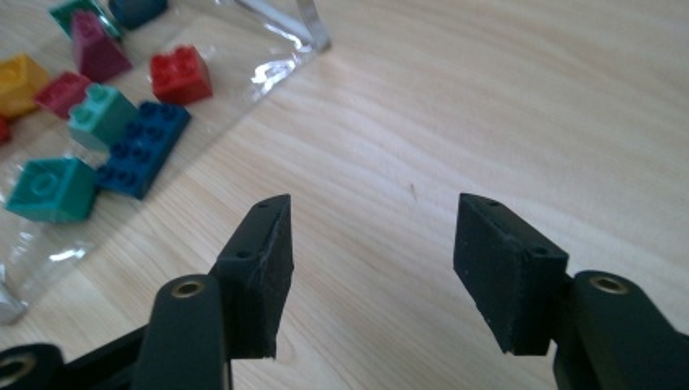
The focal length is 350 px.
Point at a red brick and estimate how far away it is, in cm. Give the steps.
Position in the image: (179, 77)
Endpoints: (170, 50), (187, 102)
Apparent size = √((187 − 170)² + (102 − 50)²) = 55 px
Actual size ≈ 3.5 cm
Distance from the camera = focal length × actual size / apparent size = 350 × 3.5 / 55 = 22.3 cm
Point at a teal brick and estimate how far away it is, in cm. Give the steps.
Position in the image: (52, 190)
Endpoints: (51, 158), (51, 221)
Apparent size = 221 − 158 = 63 px
Actual size ≈ 3.6 cm
Distance from the camera = focal length × actual size / apparent size = 350 × 3.6 / 63 = 20.0 cm
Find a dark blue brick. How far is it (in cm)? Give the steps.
Position in the image: (140, 150)
Endpoints: (116, 191), (170, 104)
Apparent size = √((170 − 116)² + (191 − 104)²) = 102 px
Actual size ≈ 6.3 cm
Distance from the camera = focal length × actual size / apparent size = 350 × 6.3 / 102 = 21.6 cm
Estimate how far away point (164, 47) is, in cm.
26.4
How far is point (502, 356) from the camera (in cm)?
14.9
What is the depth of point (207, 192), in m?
0.204
